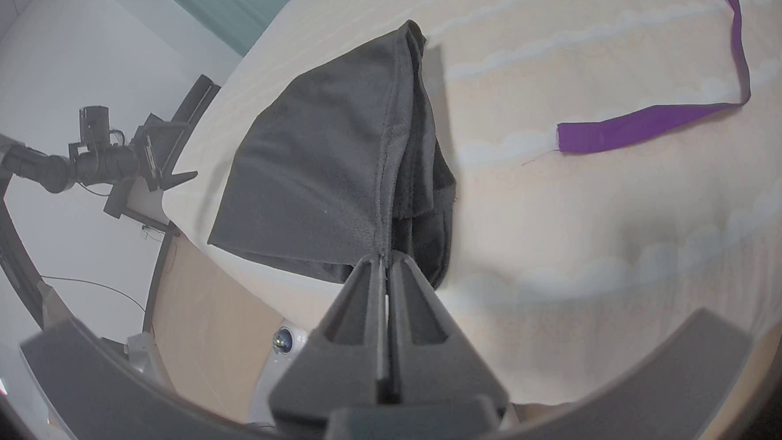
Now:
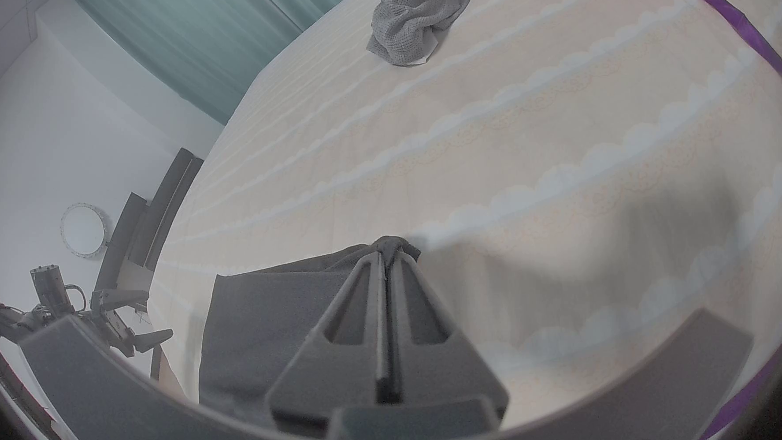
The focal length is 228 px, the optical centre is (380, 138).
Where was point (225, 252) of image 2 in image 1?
[264, 104]
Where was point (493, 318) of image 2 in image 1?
[464, 52]
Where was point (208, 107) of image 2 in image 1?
[228, 38]
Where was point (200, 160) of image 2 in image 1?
[218, 86]
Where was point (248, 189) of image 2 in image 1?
[289, 62]
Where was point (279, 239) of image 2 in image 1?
hidden
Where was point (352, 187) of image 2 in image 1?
[383, 27]
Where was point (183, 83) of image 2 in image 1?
[207, 12]
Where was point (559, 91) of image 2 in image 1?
out of view
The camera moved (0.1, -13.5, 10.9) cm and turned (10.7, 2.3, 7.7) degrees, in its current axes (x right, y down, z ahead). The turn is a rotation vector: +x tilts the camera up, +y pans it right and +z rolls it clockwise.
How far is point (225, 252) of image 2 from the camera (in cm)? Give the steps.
Match in image 1: (264, 104)
Lens distortion: too large to triangulate
Estimated depth ~ 29.2 cm
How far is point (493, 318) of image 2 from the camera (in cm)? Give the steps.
Match in image 1: (464, 52)
Lens distortion: too large to triangulate
Estimated depth ~ 8.8 cm
